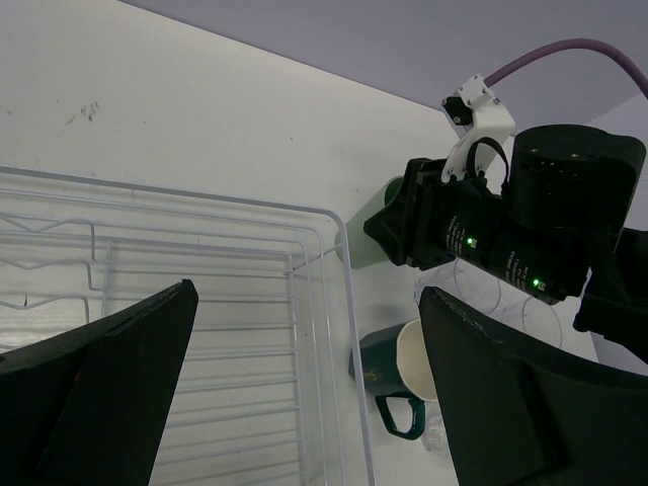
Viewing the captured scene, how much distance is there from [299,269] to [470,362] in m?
0.399

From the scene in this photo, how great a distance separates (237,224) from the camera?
47.3 cm

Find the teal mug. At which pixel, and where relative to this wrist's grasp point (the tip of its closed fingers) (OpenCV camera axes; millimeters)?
[405, 374], offset (87, 108, 237)

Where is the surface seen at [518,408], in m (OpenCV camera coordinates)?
(0.038, 0.031, 0.076)

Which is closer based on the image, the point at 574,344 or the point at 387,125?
the point at 387,125

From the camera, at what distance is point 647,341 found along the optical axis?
0.743ft

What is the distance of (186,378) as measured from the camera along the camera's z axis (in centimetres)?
39.0

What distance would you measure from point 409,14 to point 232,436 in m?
0.579

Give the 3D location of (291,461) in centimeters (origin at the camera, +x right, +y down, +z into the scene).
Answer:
(-3.3, 22.6, 41.2)

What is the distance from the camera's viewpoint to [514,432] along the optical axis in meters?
0.077

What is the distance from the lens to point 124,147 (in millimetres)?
438

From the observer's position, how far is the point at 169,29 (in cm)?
51.9

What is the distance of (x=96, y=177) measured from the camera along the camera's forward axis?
0.414m

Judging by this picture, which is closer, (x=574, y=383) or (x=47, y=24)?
(x=574, y=383)

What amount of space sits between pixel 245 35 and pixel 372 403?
0.527 meters

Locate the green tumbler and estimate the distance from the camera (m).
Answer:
[358,246], 0.498 m

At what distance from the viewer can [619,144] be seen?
0.228 metres

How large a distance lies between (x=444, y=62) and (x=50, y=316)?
0.640 metres

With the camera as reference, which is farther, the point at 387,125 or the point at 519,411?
the point at 387,125
